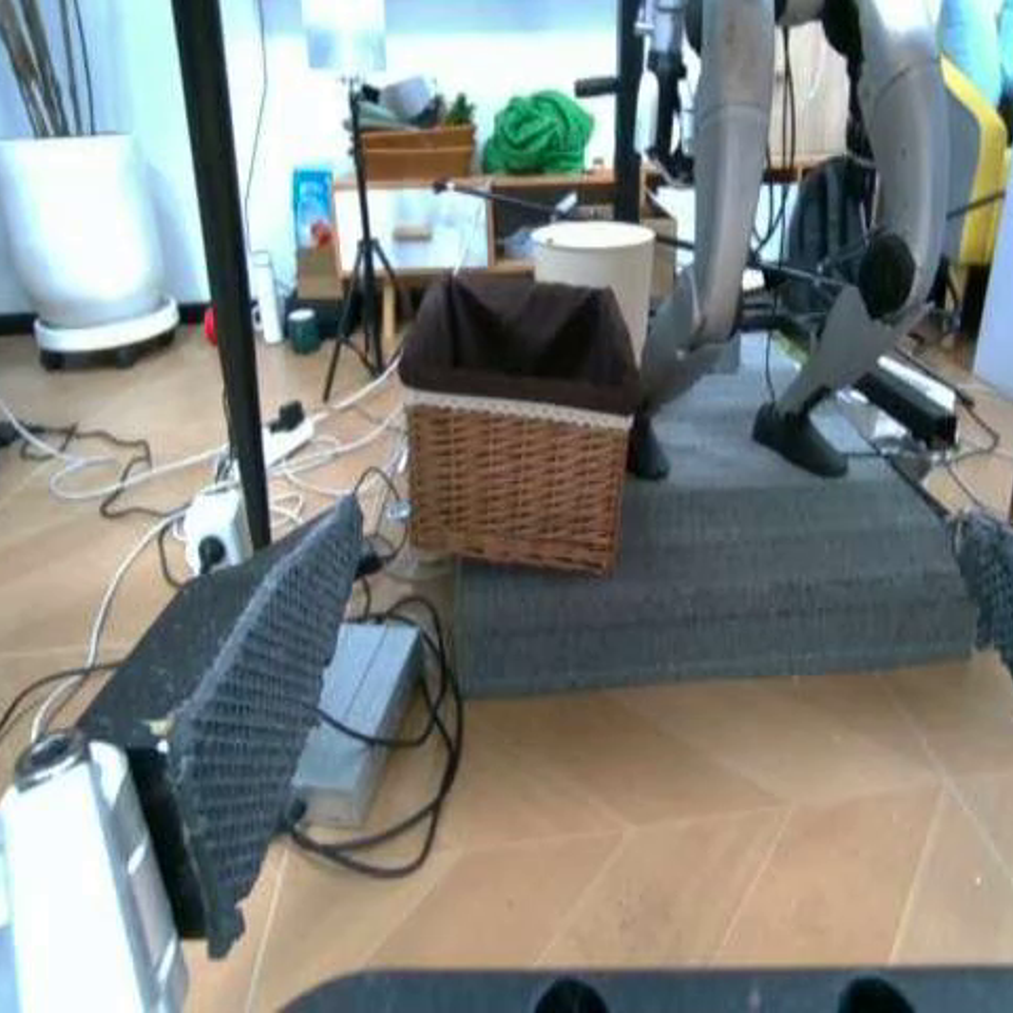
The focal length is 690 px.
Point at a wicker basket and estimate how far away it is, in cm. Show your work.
Pixel: (515, 480)
Endpoints: (412, 471), (622, 494)
Size in pixels = sqrt((622 - 412)**2 + (494 - 471)**2) = 211 px
Physical size ~ 28.8 cm
Depth = focal length * physical size / size in pixels = 690 * 28.8 / 211 = 94.2 cm
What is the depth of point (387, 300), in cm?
227.7
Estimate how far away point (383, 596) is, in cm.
116.9
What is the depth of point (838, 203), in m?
2.227
